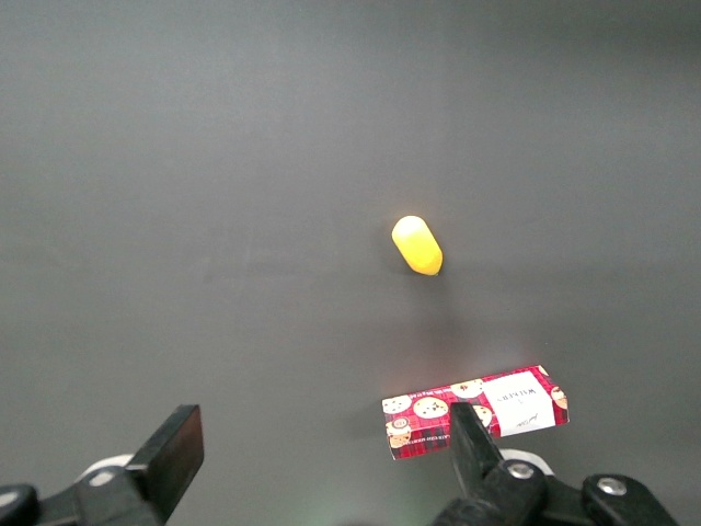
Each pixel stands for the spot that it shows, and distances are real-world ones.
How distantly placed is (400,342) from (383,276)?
0.100m

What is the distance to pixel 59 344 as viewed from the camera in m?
0.607

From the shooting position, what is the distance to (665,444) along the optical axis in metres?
0.648

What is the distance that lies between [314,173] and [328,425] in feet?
1.215

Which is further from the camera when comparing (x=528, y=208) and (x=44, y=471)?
(x=44, y=471)

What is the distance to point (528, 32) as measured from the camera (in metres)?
0.520

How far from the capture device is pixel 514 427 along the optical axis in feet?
1.827

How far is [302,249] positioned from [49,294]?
361 millimetres

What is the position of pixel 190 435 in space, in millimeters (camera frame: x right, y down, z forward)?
(-51, 52, 131)

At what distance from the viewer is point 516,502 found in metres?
0.086

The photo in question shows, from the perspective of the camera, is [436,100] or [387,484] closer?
[436,100]

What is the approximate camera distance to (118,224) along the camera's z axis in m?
0.574

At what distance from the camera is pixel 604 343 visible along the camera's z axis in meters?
0.612

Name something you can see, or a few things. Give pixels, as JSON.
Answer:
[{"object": "box", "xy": [475, 410]}]

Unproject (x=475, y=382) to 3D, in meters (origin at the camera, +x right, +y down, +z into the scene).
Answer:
(0.176, 0.165, 0.611)

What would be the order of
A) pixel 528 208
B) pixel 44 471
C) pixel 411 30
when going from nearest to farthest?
1. pixel 411 30
2. pixel 528 208
3. pixel 44 471

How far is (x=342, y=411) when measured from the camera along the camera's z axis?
63.4cm

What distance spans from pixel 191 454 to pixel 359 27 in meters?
0.525
